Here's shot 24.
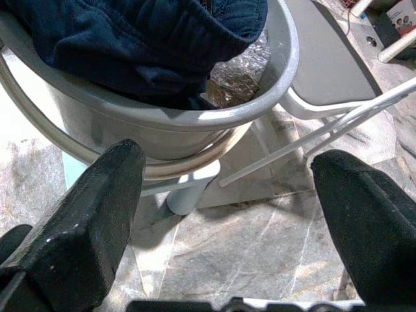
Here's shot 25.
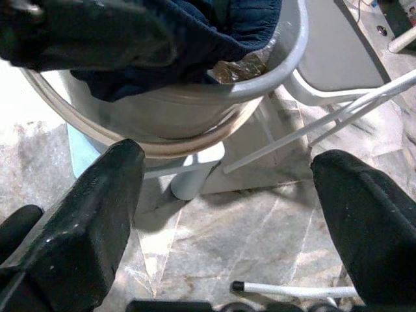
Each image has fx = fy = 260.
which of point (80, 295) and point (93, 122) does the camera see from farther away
point (93, 122)
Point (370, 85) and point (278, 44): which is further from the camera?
point (370, 85)
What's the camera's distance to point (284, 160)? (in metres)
0.995
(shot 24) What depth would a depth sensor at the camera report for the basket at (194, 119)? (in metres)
0.214
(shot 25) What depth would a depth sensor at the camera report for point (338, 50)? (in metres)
0.657
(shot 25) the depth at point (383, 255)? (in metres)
0.065
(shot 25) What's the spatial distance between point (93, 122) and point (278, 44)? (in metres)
0.239
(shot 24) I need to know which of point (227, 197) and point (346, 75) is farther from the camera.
point (227, 197)
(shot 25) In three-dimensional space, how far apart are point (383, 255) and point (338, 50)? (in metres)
0.715
